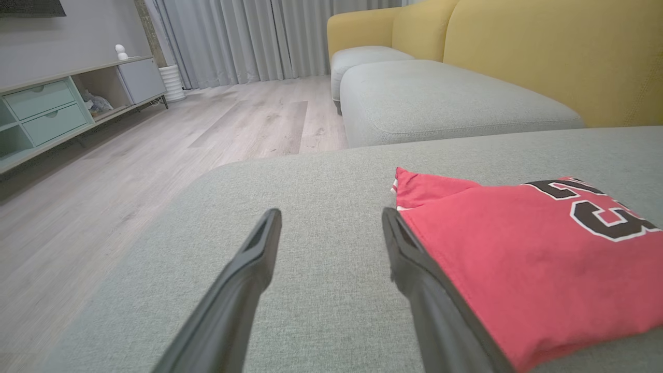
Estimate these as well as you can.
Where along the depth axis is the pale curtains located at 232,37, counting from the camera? 3.11 m.
